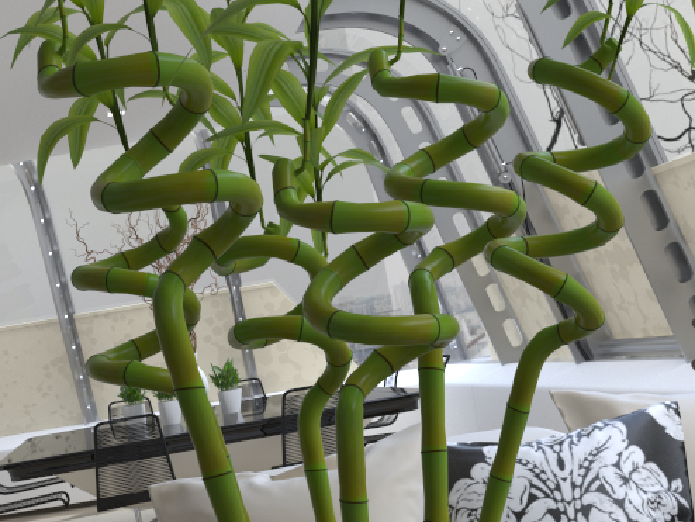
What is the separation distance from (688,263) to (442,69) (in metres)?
2.22

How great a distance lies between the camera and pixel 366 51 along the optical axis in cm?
112

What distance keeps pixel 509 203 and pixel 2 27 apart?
18.3 feet

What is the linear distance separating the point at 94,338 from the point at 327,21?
185 inches

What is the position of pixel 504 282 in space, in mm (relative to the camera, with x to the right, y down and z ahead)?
(1169, 160, 9317)

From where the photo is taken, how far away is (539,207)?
786 centimetres

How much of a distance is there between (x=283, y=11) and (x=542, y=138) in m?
1.90

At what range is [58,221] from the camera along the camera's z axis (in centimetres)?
1116

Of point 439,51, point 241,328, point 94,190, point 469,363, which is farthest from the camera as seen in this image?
point 469,363

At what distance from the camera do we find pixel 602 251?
7.41 m

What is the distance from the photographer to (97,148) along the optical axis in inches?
386

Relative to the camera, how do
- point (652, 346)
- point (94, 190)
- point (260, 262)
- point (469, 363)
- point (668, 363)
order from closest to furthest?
point (94, 190) → point (260, 262) → point (668, 363) → point (652, 346) → point (469, 363)

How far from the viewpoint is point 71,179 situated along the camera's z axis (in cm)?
1102

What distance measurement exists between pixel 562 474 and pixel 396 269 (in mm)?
8853

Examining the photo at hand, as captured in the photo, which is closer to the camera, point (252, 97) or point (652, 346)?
point (252, 97)

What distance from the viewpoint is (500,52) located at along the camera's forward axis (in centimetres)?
772

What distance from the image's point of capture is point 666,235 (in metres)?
6.44

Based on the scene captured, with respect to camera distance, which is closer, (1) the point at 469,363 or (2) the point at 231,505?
(2) the point at 231,505

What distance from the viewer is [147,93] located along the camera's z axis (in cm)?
108

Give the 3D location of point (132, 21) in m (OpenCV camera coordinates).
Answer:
(-1.09, -1.21, 6.42)

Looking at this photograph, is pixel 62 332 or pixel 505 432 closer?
pixel 505 432

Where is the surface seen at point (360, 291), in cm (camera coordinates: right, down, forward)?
(12, 28, 1130)

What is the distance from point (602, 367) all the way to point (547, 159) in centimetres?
670
